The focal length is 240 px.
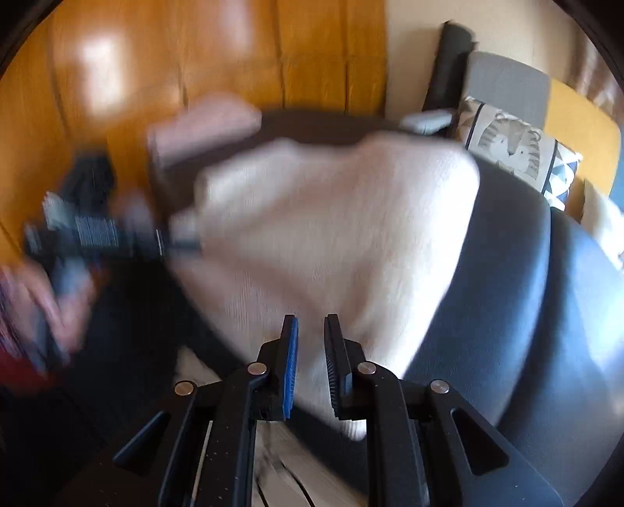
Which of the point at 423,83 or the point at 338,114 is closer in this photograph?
the point at 338,114

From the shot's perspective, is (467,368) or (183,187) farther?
(183,187)

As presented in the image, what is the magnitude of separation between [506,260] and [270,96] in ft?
2.94

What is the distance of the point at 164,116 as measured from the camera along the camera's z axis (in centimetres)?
53.8

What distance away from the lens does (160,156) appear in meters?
0.41

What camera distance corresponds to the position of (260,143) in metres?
0.45

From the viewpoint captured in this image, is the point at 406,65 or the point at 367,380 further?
the point at 406,65

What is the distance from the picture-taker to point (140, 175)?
591mm

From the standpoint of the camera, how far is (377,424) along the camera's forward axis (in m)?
0.05

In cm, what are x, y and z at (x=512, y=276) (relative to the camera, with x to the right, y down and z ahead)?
(21.6, 1.7, 18.4)

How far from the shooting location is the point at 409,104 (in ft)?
3.52

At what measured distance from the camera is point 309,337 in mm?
145

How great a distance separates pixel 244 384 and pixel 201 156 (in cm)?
49.8

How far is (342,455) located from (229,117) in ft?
2.06

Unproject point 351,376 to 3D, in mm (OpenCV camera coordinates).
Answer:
(15, 39, 73)

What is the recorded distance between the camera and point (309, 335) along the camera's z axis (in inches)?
5.73

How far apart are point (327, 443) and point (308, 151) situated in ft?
1.34
